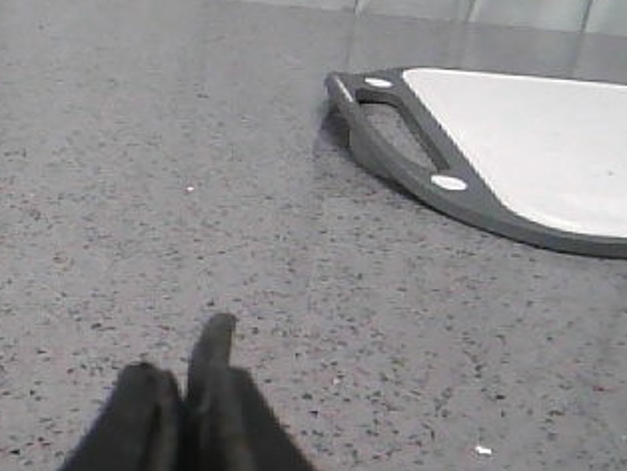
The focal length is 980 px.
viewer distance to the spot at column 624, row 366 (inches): 12.8
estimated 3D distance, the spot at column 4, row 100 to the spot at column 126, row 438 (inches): 15.9
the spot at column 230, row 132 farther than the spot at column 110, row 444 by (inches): 14.8
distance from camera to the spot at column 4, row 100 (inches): 18.5
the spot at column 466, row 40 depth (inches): 29.0
